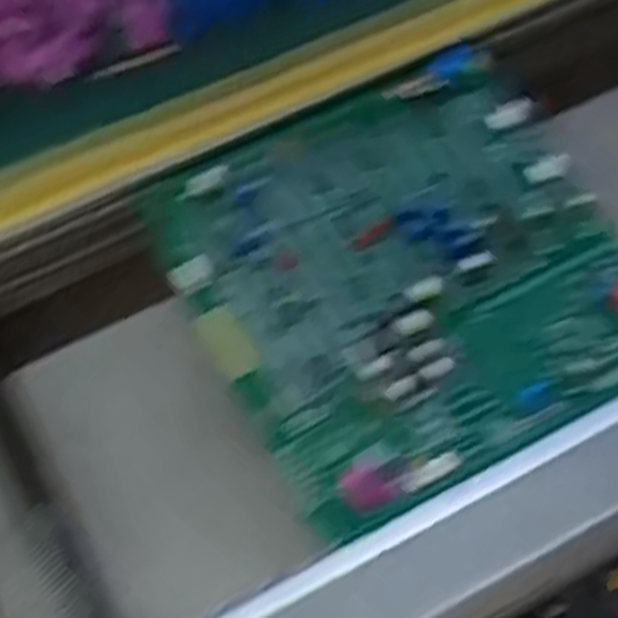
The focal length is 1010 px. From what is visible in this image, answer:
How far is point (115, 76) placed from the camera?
49.0 centimetres

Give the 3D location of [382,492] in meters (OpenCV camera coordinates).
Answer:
(0.029, 0.072, 0.395)

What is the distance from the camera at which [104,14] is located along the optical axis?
1.584 feet

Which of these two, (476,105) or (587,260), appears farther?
(476,105)

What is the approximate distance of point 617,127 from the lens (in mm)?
622

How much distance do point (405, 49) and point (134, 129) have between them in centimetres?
13.3

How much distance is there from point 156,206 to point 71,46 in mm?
88

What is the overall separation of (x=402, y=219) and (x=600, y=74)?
252 millimetres

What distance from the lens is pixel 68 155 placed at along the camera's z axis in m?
0.482

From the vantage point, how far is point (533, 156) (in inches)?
18.29

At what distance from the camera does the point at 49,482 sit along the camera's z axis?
486mm

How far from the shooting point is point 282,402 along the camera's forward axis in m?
0.416

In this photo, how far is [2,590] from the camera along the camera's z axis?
0.461 m

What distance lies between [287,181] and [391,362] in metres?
0.104

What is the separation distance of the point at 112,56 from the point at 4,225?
0.309ft

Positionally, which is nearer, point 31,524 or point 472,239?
point 472,239

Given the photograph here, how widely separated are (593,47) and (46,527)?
1.368 ft

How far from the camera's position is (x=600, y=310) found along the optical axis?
0.423 m

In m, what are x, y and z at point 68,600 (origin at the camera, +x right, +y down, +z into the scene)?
(-0.108, 0.131, 0.458)

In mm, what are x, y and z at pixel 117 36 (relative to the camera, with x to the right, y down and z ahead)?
(-87, -125, 488)
